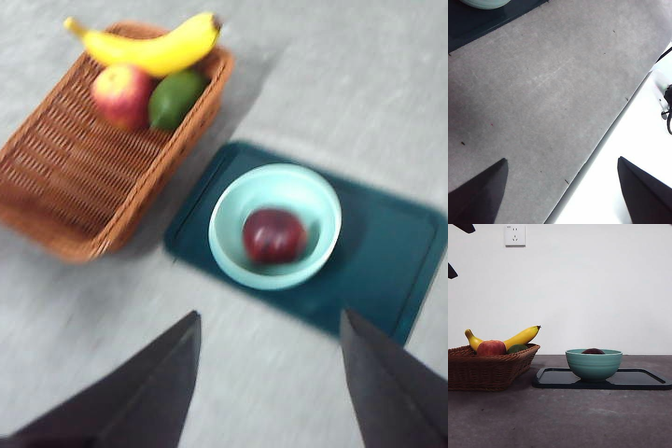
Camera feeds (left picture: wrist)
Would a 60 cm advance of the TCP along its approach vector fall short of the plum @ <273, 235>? no
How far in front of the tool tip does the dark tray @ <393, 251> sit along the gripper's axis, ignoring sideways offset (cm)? 26.9 cm
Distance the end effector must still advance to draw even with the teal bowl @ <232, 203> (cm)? 28.7 cm
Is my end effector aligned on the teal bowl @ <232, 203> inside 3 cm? no
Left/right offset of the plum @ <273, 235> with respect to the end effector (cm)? 0.4 cm to the right
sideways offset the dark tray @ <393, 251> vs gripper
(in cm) 12.2 cm to the right
